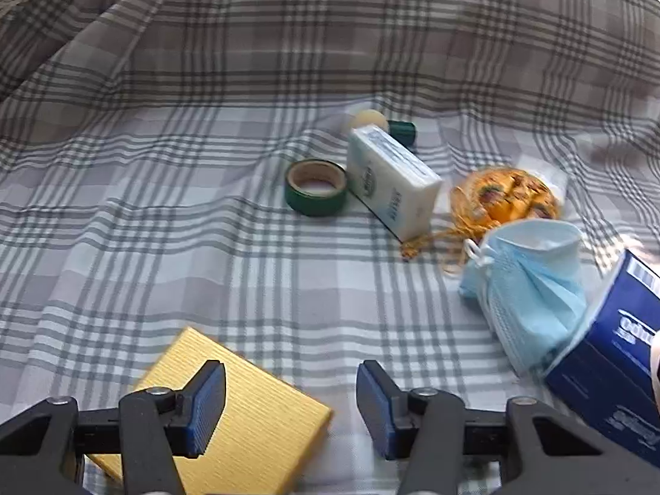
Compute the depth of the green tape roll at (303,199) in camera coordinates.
31.9 centimeters
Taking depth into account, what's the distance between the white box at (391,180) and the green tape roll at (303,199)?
6.4 centimeters
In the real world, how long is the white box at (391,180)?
8.2 centimeters
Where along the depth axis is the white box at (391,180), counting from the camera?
29.4 centimeters
